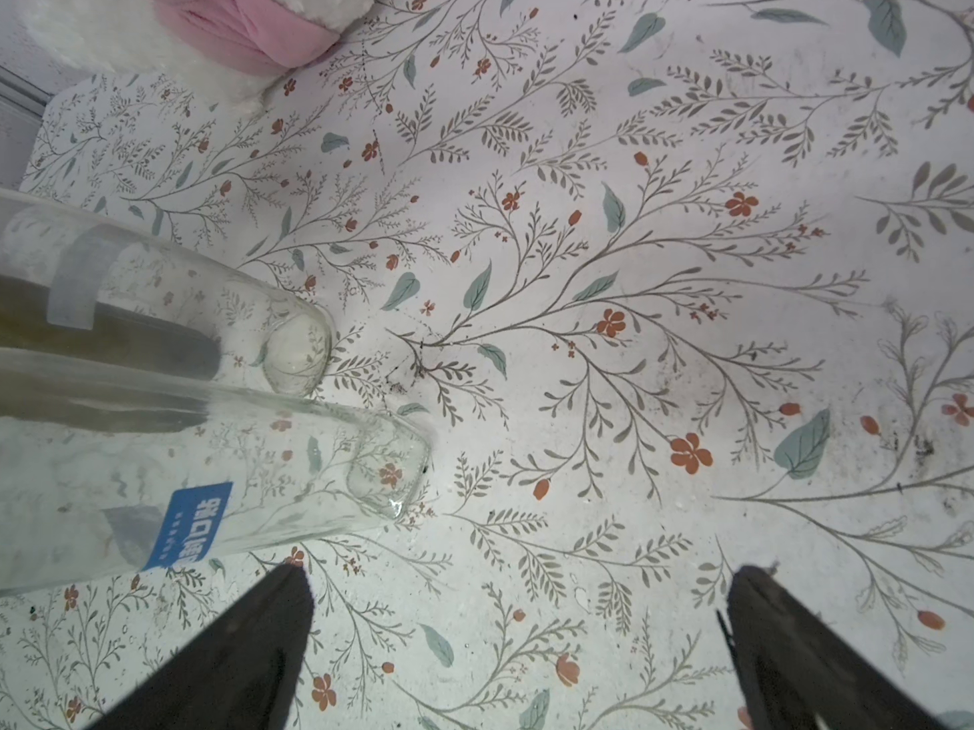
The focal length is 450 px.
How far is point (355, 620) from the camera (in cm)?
27.3
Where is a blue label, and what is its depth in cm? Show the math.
Position in the image: (197, 507)
Opposite edges: (164, 517), (214, 537)
Span in pixels = sqrt((214 - 164)**2 + (537 - 517)**2) = 54 px
Physical span ~ 1.9 cm
Depth = focal length * physical span / span in pixels = 450 * 1.9 / 54 = 15.8 cm
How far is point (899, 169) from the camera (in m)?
0.220
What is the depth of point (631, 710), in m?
0.210
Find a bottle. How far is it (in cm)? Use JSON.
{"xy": [63, 471], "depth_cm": 13.4}
